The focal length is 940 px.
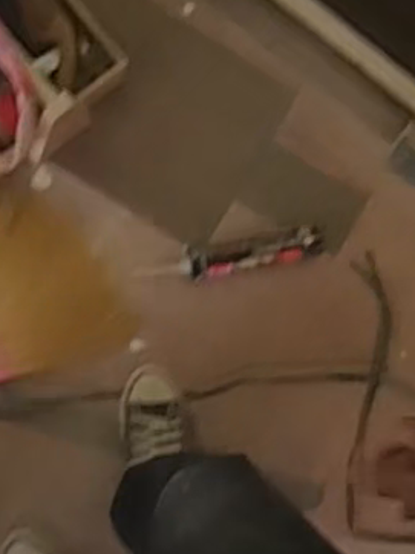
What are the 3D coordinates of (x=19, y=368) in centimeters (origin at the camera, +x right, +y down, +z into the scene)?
(-29.1, 14.1, 142.7)

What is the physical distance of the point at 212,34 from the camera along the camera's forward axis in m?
1.50

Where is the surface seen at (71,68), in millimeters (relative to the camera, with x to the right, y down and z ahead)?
(-203, -308, 1418)

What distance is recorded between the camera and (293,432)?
4.930ft

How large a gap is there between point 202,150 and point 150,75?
0.14m

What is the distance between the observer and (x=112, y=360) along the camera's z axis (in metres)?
1.45

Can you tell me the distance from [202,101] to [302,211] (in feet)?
0.77

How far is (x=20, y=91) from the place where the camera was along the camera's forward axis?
4.084ft

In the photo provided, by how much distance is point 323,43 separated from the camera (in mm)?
1497

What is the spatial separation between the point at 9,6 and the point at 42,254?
362mm

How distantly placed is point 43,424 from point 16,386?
7.6 cm

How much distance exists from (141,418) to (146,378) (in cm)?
6.1

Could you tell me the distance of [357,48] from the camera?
150.5 centimetres

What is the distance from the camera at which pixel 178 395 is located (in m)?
1.42

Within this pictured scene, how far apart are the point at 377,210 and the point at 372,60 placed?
23.0 centimetres

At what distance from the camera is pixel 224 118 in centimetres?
150.1

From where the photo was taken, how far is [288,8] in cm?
149.8

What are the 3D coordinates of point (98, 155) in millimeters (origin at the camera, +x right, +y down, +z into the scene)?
(-169, -187, 1468)
